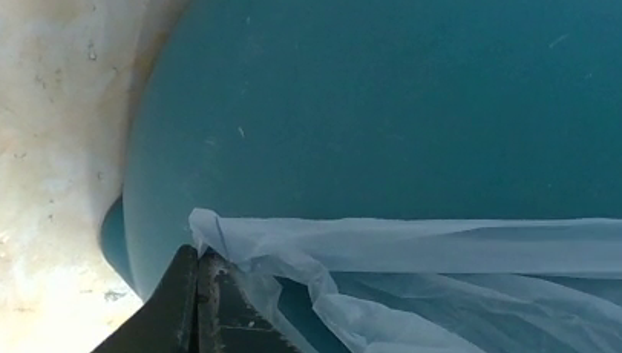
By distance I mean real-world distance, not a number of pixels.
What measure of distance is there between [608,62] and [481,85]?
2.2 centimetres

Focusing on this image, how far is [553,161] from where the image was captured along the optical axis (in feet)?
0.430

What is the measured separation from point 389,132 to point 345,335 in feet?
0.144

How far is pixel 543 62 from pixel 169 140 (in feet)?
0.336

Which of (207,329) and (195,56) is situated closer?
(207,329)

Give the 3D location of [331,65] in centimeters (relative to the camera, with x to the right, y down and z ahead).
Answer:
(0.4, -2.6, 15.9)

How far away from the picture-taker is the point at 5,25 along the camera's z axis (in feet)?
0.561

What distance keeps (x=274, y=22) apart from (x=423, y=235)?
2.84 inches

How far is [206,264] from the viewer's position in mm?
131

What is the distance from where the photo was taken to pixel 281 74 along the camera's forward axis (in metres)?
0.167

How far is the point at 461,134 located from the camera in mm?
139

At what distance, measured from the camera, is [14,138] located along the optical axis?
189 mm

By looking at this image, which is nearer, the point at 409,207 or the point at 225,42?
the point at 409,207

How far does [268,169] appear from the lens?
0.529 feet

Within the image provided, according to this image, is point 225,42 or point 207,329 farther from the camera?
point 225,42

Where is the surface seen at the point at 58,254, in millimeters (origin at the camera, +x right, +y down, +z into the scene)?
(-89, 28, 225)

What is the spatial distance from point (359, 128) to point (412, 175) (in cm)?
1.7

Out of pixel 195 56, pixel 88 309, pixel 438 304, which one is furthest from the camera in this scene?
pixel 88 309

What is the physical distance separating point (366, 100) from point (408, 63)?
0.012 metres

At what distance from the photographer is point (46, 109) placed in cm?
19.4

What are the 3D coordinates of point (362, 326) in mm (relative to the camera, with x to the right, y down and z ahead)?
(9, 29, 131)

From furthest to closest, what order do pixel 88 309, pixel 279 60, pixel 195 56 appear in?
1. pixel 88 309
2. pixel 195 56
3. pixel 279 60

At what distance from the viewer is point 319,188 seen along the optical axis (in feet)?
0.496
